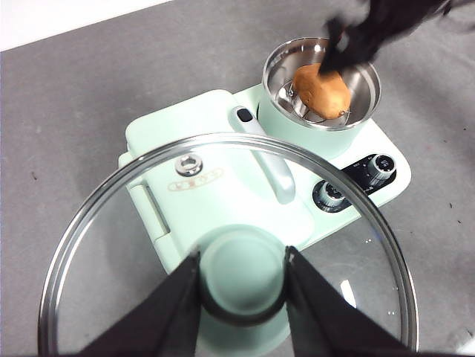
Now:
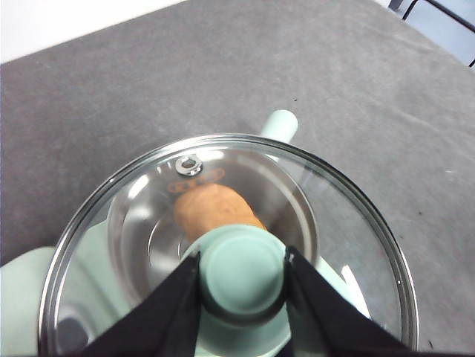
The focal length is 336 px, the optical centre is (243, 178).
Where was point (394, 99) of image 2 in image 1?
[463, 48]
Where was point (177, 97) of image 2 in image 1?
[290, 31]
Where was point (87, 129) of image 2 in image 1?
[231, 45]
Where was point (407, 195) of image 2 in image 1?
[457, 116]
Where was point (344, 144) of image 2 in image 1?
[413, 75]
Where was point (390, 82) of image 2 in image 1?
[462, 35]
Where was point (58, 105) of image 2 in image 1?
[213, 29]
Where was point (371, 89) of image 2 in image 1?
[444, 39]
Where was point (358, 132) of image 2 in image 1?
[426, 68]
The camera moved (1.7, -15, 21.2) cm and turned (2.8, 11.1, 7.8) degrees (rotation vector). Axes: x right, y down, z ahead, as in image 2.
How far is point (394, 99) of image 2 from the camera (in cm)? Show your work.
Same point in image 1: (463, 48)
Lens distortion: small
Corrected for the turn = (463, 48) rotated by (-2.8, -11.1, -7.8) degrees = (361, 56)
Shift in y = 56 - 99 = -43 px
Pixels from centre = 56 - 178 = -122 px
Depth = (focal length * move down - pixels from centre * move ahead) / shift = (336 * (-15) - (-122) * 21.2) / (-43) = (-5040 - (-2586.4)) / (-43) = -2453.6 / (-43) = 57.1 cm
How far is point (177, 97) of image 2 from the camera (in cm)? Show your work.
Same point in image 1: (290, 31)
Lens distortion: small
Corrected for the turn = (290, 31) rotated by (-2.8, -11.1, -7.8) degrees = (206, 50)
Shift in y = 50 - 97 = -47 px
Pixels from centre = 50 - 178 = -128 px
Depth = (focal length * move down - pixels from centre * move ahead) / shift = (336 * (-15) - (-128) * 21.2) / (-47) = (-5040 - (-2713.6)) / (-47) = -2326.4 / (-47) = 49.5 cm
